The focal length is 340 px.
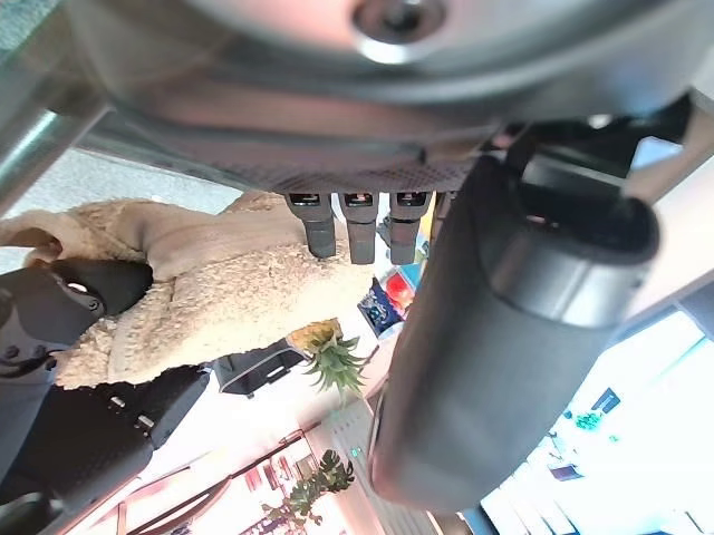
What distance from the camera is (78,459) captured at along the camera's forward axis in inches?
6.09

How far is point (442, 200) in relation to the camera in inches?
4.89

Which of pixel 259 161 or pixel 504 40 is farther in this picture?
pixel 259 161

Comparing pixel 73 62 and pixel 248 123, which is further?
pixel 73 62

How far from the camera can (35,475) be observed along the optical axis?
0.14m

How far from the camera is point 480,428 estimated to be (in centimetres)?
6.3

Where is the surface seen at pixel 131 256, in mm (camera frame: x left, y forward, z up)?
(110, 153, 11)

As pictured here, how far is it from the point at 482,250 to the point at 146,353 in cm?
15.2

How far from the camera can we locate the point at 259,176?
0.08m

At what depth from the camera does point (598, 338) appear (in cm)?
5.1

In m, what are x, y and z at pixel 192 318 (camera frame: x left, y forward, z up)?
(0.076, 0.142, -0.015)

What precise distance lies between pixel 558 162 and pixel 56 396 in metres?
0.22

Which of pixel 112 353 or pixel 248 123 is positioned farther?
pixel 112 353

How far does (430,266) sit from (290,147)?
1.41 inches

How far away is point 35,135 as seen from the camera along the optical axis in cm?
23.1

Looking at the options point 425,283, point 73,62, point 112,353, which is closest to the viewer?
point 425,283

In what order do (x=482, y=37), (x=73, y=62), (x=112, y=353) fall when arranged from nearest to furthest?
(x=482, y=37)
(x=112, y=353)
(x=73, y=62)

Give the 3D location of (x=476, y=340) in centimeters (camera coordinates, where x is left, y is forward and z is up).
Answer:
(-1.7, 5.5, -1.0)

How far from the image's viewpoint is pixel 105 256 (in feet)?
0.49

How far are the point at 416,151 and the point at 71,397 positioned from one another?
0.20 meters

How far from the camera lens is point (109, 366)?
14.7 centimetres

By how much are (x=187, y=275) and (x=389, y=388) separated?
11.0 cm
